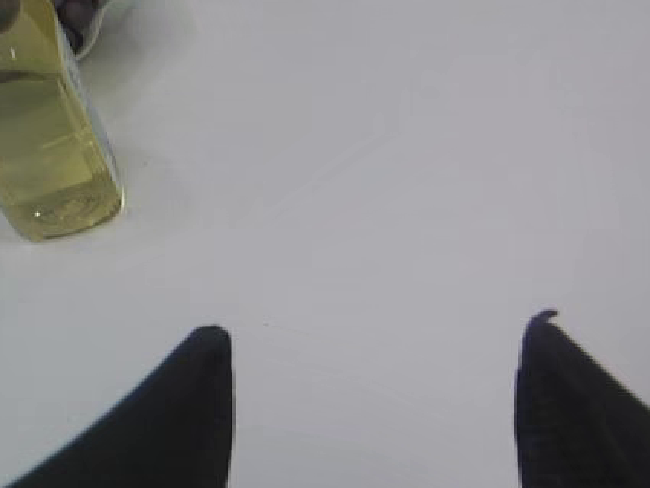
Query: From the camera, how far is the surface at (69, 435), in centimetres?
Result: Around 37.0 centimetres.
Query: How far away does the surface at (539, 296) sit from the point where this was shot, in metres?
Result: Around 0.400 metres.
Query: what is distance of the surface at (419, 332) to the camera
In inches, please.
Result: Around 15.4 inches.
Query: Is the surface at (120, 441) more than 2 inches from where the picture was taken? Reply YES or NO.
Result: YES.
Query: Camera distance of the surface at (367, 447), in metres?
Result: Around 0.363 metres.
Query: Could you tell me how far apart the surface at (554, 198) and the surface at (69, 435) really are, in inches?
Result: Around 11.2 inches.
